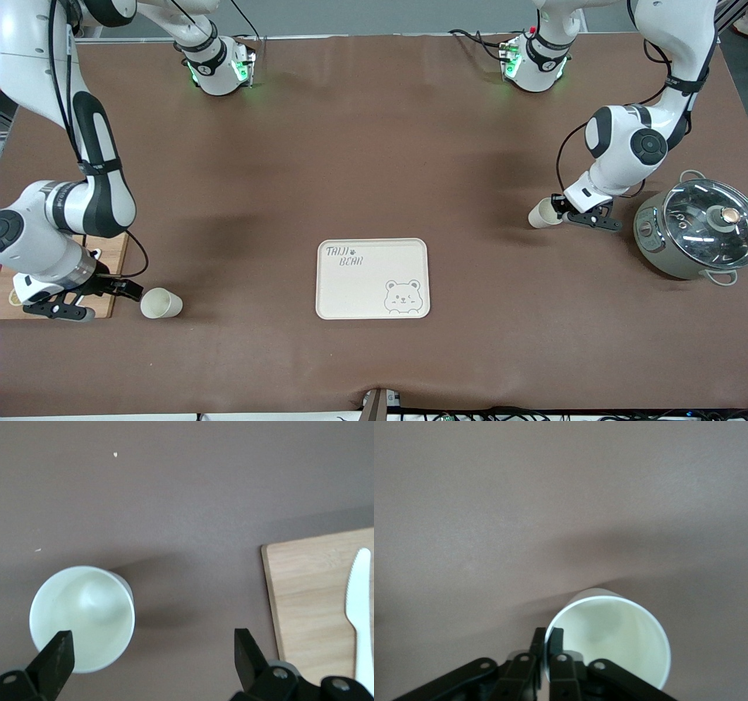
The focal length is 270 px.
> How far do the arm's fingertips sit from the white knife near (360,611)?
22.2 cm
